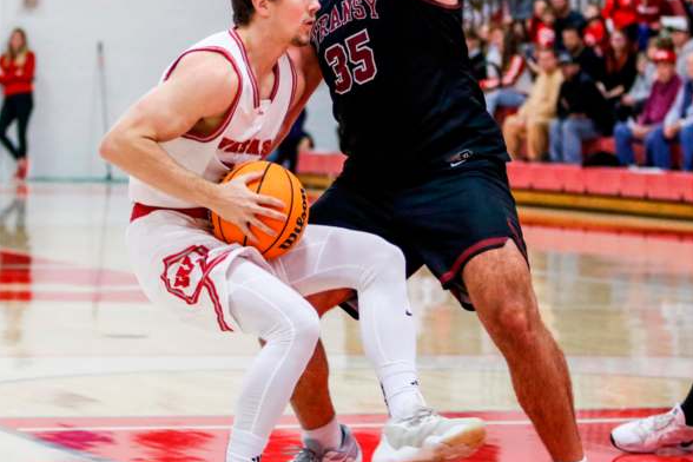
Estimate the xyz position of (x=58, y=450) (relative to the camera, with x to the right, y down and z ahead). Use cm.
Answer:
(-87, 66, 501)

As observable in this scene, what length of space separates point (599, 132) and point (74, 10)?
8.84m

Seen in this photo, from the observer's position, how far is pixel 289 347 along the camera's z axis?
161 inches

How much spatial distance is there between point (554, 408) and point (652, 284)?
21.8 feet

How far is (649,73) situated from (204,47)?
48.3 feet

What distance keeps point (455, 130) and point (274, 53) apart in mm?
555

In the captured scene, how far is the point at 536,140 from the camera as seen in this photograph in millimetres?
19736

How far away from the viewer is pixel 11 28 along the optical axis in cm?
2398

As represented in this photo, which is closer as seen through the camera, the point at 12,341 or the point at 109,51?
the point at 12,341

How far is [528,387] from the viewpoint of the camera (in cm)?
429

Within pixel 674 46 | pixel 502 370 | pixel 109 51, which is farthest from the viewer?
pixel 109 51

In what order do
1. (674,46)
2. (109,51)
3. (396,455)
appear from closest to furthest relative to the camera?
(396,455), (674,46), (109,51)

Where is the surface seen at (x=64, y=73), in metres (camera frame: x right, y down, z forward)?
(-4.15, -2.31, 24.24)

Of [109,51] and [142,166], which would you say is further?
[109,51]

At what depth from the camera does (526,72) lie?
69.2 feet

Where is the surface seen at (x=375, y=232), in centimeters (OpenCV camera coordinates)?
(8, 0, 456)

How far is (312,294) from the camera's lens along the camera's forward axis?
4528mm

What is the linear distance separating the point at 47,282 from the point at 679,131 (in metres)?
9.21

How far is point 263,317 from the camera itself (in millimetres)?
4100

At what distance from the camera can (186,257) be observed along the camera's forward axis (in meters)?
4.26

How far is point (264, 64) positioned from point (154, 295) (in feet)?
2.24

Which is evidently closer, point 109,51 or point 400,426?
point 400,426

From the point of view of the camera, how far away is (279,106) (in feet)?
14.8
